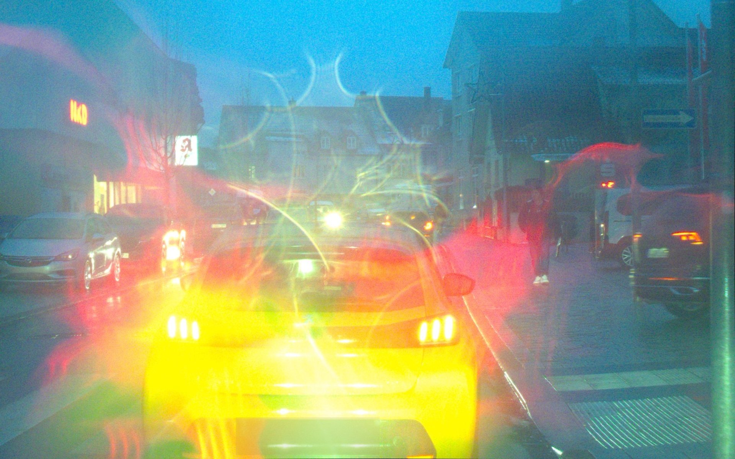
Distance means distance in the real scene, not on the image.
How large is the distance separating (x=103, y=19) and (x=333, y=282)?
65.6 meters

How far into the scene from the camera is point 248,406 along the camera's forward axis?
6.08m

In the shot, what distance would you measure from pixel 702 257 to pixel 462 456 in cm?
889

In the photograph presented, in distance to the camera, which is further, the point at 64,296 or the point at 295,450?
the point at 64,296

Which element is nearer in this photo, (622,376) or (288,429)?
(288,429)

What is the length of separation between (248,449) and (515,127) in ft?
184

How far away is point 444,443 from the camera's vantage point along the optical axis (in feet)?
19.8

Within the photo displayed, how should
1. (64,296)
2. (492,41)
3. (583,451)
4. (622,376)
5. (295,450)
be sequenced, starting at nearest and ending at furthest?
(295,450)
(583,451)
(622,376)
(64,296)
(492,41)

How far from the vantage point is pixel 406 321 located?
610 cm

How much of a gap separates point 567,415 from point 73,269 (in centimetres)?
1578

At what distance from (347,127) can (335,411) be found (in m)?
1.30

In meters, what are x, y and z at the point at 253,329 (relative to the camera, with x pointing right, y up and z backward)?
(-0.52, -0.48, -6.10)

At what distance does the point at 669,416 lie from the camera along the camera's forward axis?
9.39 m

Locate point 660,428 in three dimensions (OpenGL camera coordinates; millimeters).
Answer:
(1969, -1353, -8739)

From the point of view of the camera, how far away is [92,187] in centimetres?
4053

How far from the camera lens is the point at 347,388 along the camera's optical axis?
604cm

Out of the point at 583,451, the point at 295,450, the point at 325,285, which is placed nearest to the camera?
the point at 295,450

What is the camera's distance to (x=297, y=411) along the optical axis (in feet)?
19.7

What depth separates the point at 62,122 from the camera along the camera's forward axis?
120ft

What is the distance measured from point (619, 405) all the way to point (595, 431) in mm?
900

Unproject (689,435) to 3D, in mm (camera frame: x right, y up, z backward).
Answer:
(2080, -1344, -8412)

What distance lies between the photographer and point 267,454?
5.96m

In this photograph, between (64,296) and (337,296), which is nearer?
(337,296)
